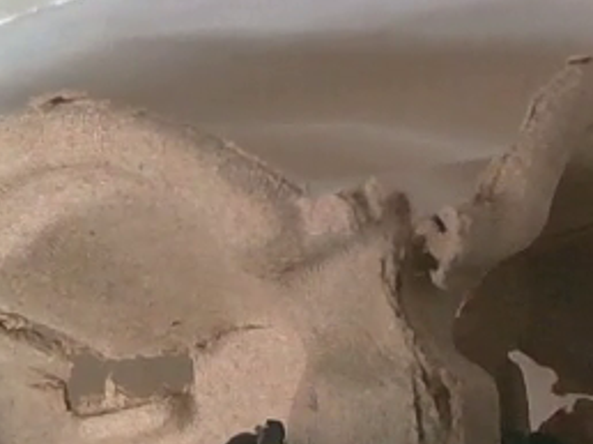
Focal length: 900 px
Give me the range from the camera to pixel (x=178, y=208). Tell me briefly.
=> 9.7cm or so.
Pixel (x=203, y=440) — depth? Tell me briefly.
=> 12.4cm from the camera.
I want to know how far pixel (x=37, y=215) is from the camera. Tell me briefly.
=> Roughly 10.2cm from the viewpoint.
Any idea how far pixel (x=37, y=215) is from pixel (x=143, y=268)? Tell me briefly.
=> 1.4cm or so.
If I'm looking through this camera, how far away is pixel (x=116, y=187)? Tell me briefly.
=> Roughly 9.8cm.
pixel (x=56, y=247) vs pixel (x=366, y=373), which is further away
Tell me briefly.
=> I think pixel (x=56, y=247).
